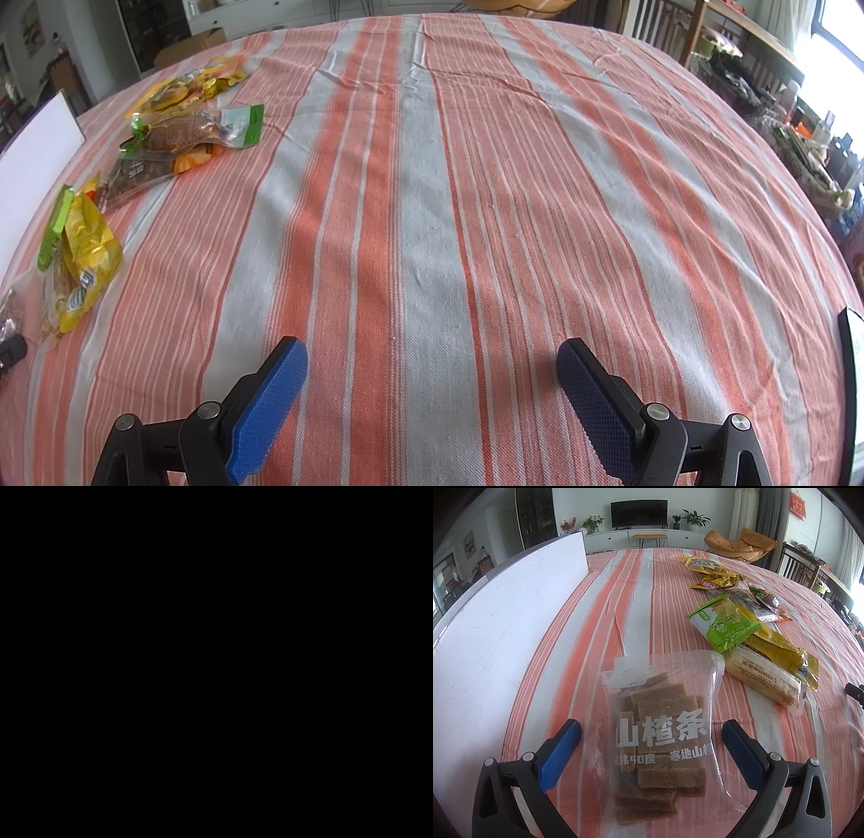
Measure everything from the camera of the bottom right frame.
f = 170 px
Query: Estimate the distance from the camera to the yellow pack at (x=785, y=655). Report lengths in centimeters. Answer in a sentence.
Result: Seen from the camera, the yellow pack at (x=785, y=655) lies at a depth of 12.9 centimetres.
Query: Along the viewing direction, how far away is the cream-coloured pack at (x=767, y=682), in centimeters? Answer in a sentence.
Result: Measured from the camera, the cream-coloured pack at (x=767, y=682) is 11.5 centimetres away.
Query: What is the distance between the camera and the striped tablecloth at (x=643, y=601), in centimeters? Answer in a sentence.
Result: The distance between the camera and the striped tablecloth at (x=643, y=601) comes out to 20.6 centimetres.
